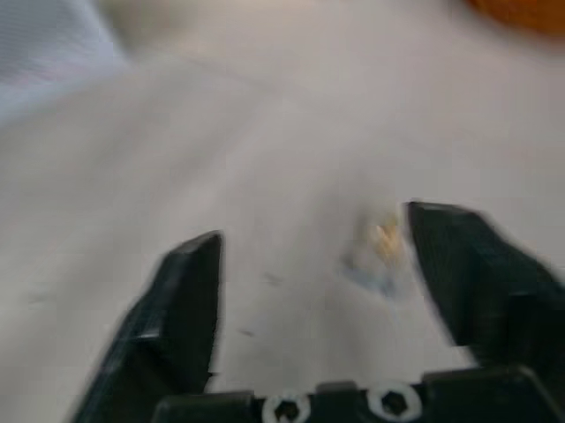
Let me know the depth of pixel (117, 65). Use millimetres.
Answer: ~286 mm.
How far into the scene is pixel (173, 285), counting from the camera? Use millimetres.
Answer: ~70 mm.
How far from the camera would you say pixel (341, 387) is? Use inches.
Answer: ~2.4 in.
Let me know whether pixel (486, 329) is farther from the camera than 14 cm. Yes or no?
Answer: No.
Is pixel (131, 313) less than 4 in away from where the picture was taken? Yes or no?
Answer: Yes.
